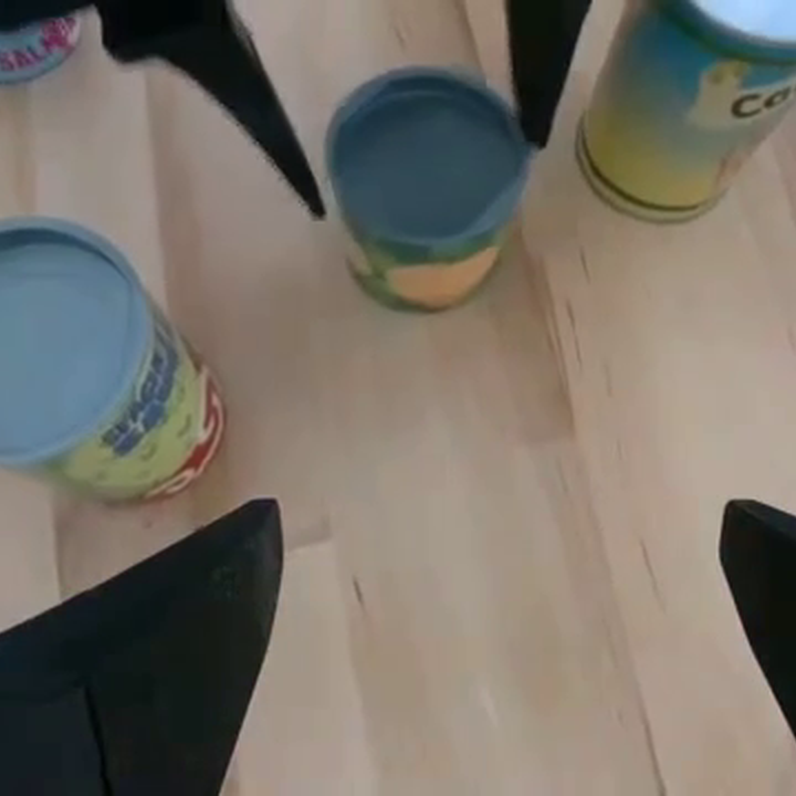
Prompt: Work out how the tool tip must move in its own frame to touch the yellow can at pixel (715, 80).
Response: 69 mm to the right / 71 mm up / 138 mm forward

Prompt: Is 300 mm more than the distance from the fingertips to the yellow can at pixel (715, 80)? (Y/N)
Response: Y

